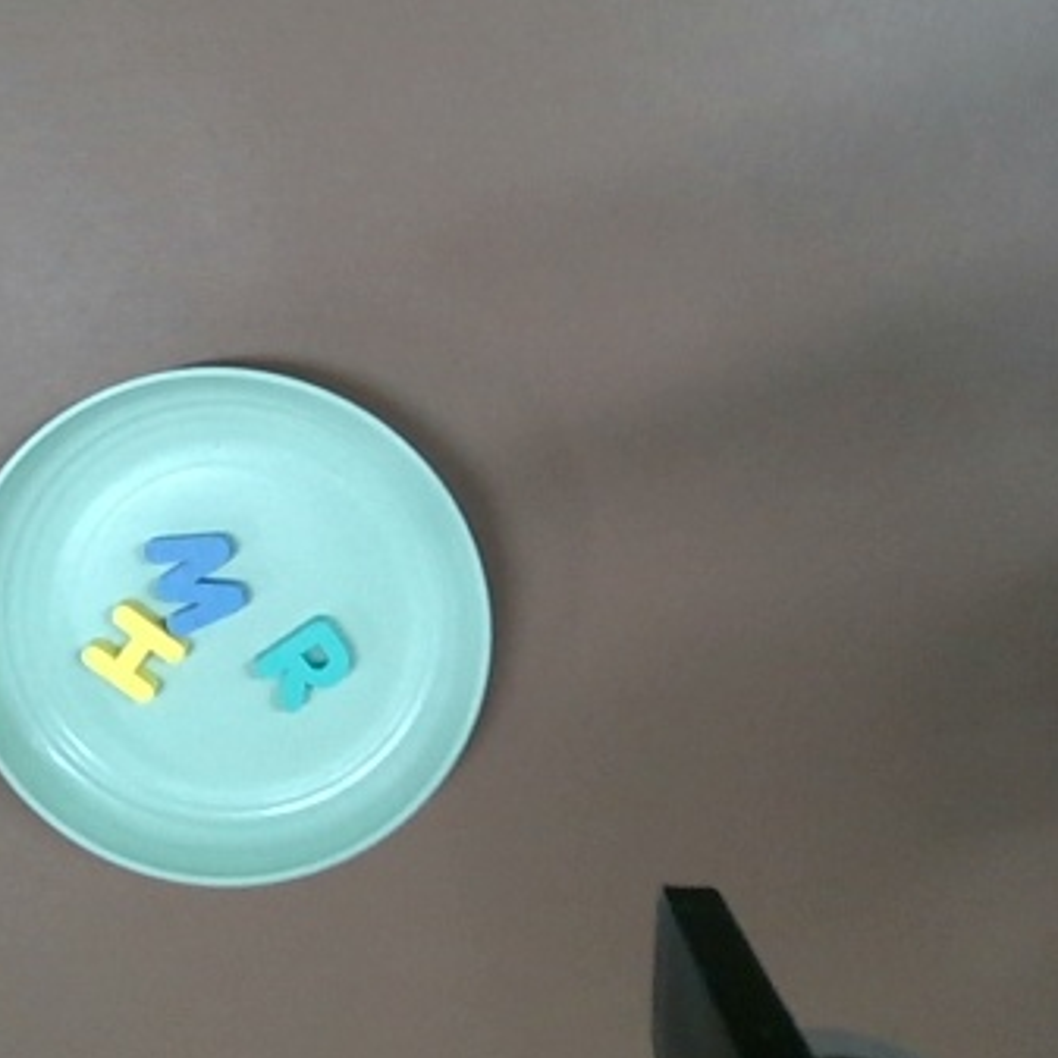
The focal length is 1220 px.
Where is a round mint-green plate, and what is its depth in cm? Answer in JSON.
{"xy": [189, 786], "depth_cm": 48.0}
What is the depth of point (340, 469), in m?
0.452
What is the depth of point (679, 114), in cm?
44.0
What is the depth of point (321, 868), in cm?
46.7
